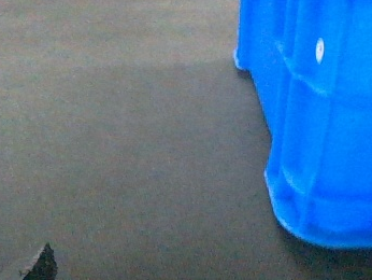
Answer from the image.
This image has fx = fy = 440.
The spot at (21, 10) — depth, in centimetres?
The distance from the camera to the spot at (21, 10) is 76.0 cm.
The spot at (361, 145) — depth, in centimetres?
The distance from the camera to the spot at (361, 145) is 20.6 cm.
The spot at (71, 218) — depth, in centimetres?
The distance from the camera to the spot at (71, 218) is 26.5 cm.
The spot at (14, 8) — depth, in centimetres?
The distance from the camera to the spot at (14, 8) is 77.6 cm.
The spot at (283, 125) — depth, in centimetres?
The distance from the camera to the spot at (283, 125) is 26.1 cm.
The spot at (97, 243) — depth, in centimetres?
The distance from the camera to the spot at (97, 243) is 24.7 cm.
